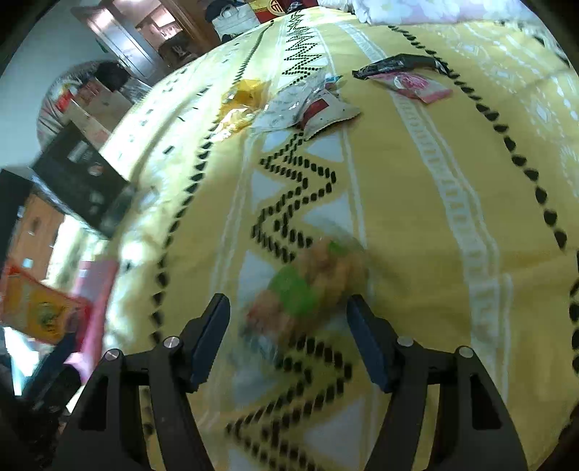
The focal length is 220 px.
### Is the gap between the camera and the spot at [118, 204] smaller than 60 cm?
yep

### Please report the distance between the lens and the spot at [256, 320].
Approximately 13.0 cm.

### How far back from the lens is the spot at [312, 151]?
The depth is 17.7 cm.

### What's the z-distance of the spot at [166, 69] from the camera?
Roughly 179.9 cm.

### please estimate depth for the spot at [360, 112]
About 17.6 cm from the camera.

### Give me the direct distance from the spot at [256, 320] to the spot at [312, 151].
14.0 cm or so.

